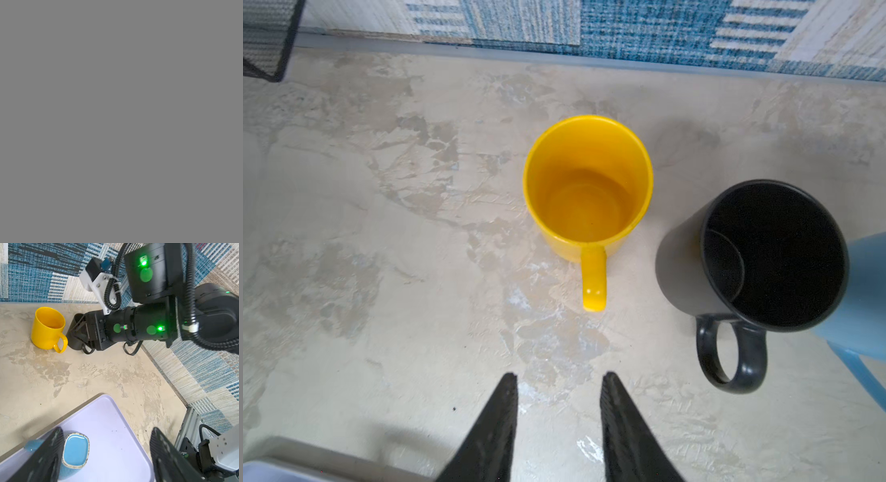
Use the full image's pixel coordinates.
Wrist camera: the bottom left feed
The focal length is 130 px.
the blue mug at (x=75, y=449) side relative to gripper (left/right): left
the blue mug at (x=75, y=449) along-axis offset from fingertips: 0.077 meters
